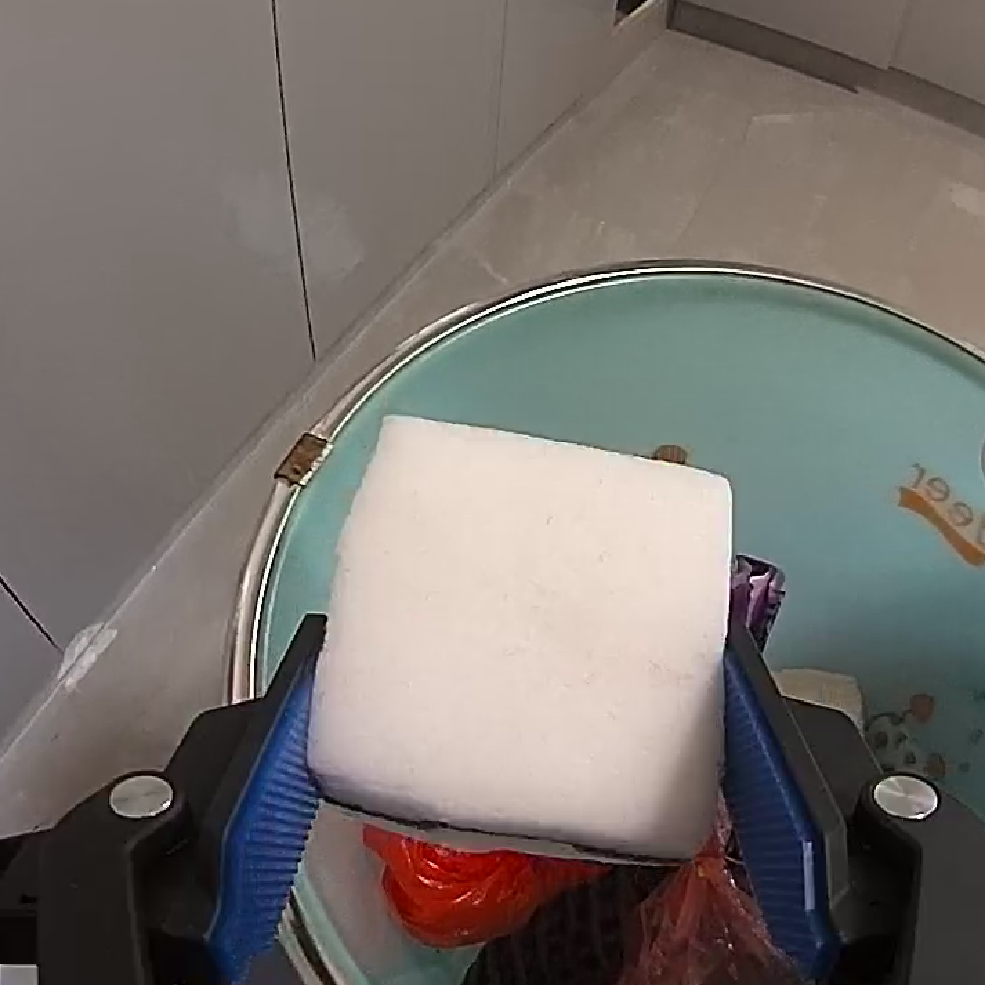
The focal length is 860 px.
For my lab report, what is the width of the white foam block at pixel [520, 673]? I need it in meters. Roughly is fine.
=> 0.05
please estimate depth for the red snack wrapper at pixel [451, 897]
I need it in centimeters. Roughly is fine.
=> 19
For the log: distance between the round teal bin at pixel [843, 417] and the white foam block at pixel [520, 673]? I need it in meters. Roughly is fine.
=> 0.17
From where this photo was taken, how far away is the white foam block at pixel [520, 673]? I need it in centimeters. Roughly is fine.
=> 11
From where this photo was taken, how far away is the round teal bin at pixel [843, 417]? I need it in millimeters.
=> 244
